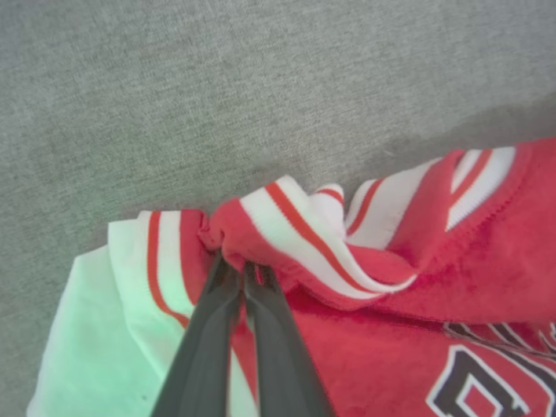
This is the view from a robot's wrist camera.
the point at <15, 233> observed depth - 9.9 cm.
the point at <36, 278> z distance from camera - 10.1 cm.
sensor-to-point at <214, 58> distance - 11.2 cm.
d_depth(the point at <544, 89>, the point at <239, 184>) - 3.0 cm.
